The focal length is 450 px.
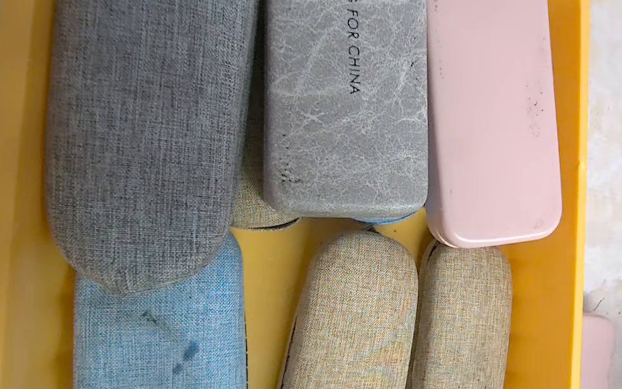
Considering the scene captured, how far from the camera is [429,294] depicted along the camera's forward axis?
0.23 metres

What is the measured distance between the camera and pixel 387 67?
0.634 ft

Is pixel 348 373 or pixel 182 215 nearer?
pixel 182 215

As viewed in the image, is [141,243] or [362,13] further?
[362,13]

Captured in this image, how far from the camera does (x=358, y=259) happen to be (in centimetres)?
21.6

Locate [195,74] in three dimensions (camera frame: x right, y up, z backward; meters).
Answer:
(-0.035, 0.036, -0.169)

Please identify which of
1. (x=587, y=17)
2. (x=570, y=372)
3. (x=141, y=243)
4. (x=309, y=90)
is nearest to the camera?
(x=141, y=243)

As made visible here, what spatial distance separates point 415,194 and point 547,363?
13.1 centimetres

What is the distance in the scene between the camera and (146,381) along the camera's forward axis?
0.631ft

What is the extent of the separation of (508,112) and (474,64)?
0.092 feet

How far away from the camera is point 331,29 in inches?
7.49

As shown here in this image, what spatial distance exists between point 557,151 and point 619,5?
22.5 cm

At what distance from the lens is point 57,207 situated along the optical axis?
17.0 centimetres

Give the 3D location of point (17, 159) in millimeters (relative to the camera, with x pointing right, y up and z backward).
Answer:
(-80, 8, -159)

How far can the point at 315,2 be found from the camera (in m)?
0.19

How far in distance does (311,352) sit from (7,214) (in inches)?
4.48

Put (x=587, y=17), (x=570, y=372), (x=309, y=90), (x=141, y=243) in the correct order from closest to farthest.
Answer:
1. (x=141, y=243)
2. (x=309, y=90)
3. (x=570, y=372)
4. (x=587, y=17)

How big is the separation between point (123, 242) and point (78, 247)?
14 millimetres

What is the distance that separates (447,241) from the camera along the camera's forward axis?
21.4 centimetres

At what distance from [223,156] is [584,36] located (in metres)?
0.21

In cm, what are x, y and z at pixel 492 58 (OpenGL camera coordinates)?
(8.9, 6.3, -21.3)

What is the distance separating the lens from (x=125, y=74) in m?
0.17

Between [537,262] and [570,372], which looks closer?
[570,372]
